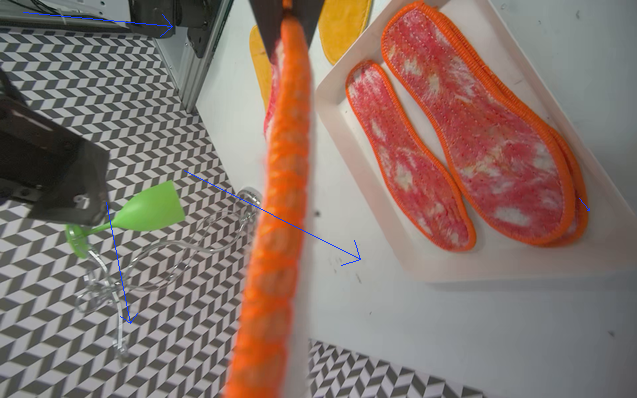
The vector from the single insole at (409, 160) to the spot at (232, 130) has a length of 45.5 cm.
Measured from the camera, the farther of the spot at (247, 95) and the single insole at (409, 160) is the spot at (247, 95).
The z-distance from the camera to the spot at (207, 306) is 60.5 cm.
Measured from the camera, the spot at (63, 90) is 57.1 cm away.
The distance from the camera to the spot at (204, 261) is 63.6 cm.
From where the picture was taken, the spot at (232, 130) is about 58.7 cm away.
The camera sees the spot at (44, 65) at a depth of 56.4 cm.
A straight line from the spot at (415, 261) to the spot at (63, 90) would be 87.8 cm long.
